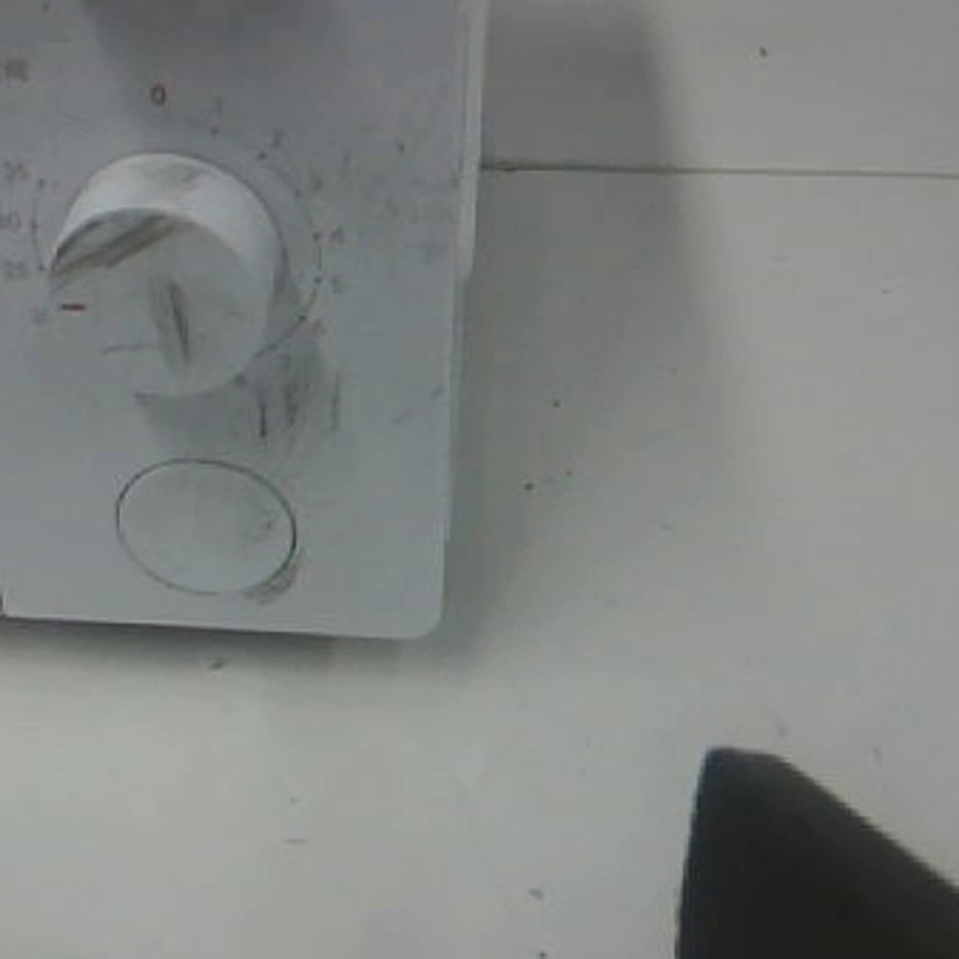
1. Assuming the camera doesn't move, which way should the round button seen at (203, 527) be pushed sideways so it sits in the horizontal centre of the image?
right
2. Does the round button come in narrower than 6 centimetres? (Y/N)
Y
